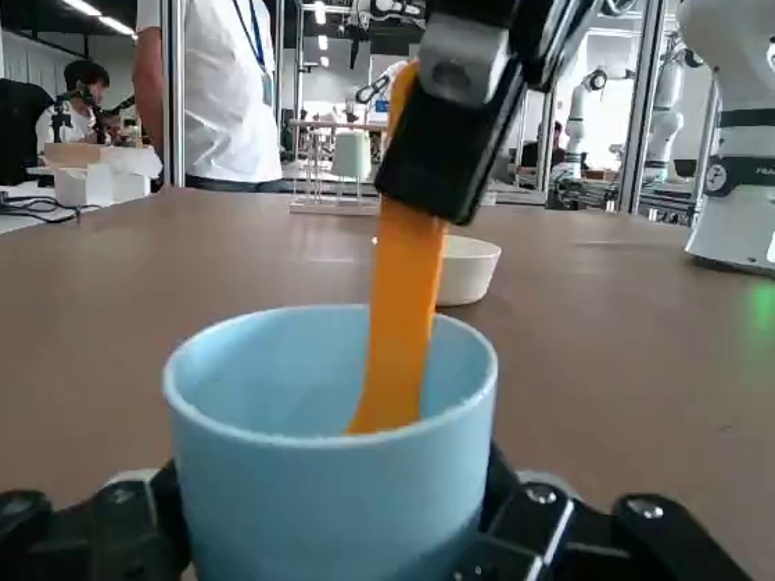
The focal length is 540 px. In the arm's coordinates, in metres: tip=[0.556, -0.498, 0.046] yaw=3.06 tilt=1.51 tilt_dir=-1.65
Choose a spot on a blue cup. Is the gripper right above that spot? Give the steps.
Blue cup: at (327, 497)
Spot straight below the gripper: (349, 430)
Gap right in the picture ~ 0.000 m
Gap up in the picture ~ -0.067 m
Picture right, in the arm's axes = (cos(yaw), sin(yaw)) = (cos(3.06), sin(3.06)) = (-0.997, 0.082)
Picture up, in the arm's axes = (-sin(yaw), cos(yaw)) = (-0.082, -0.997)
Move = gap right * picture right + gap up * picture up = 0.000 * (-0.997, 0.082) + (-0.067) * (-0.082, -0.997) = (0.005, 0.067) m
Target = tip + move = (0.556, -0.498) + (0.005, 0.067) = (0.561, -0.431) m
Distance to move = sqrt(0.005**2 + 0.067**2) = 0.067 m
Lined up (within 0.02 m)? 0.067 >= 0.02, so no
